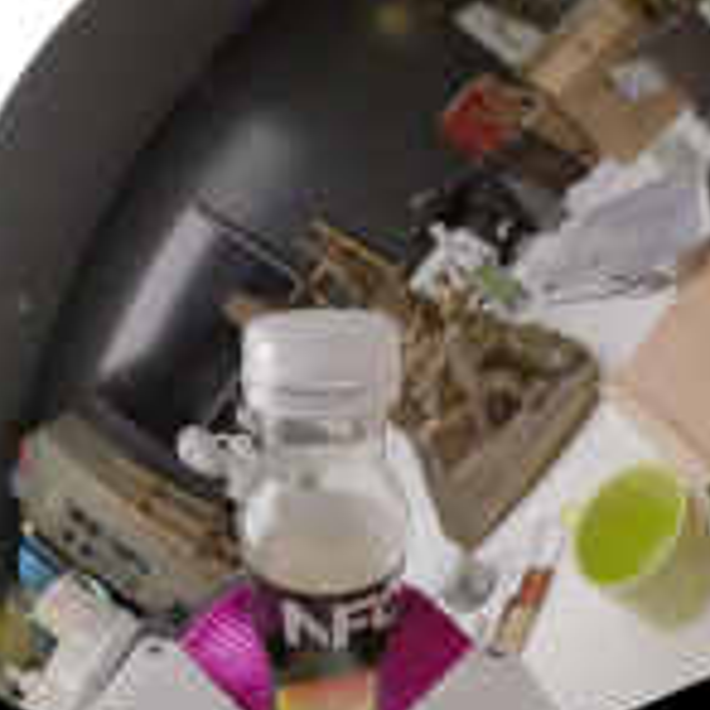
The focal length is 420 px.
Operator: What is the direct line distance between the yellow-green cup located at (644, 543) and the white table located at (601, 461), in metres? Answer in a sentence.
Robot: A string stretched from the yellow-green cup located at (644, 543) to the white table located at (601, 461) would measure 0.135 metres.
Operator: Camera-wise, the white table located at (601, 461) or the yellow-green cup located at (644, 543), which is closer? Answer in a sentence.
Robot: In the comparison between the white table located at (601, 461) and the yellow-green cup located at (644, 543), the closer to the camera is the yellow-green cup.
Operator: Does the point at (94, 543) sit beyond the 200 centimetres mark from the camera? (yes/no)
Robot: yes
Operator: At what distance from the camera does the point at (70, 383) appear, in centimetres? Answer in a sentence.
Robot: In camera coordinates, the point at (70, 383) has a depth of 264.6 centimetres.
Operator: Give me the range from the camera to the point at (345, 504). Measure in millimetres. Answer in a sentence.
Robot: Measured from the camera, the point at (345, 504) is 86 millimetres away.
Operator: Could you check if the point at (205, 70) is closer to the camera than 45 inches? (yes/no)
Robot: no
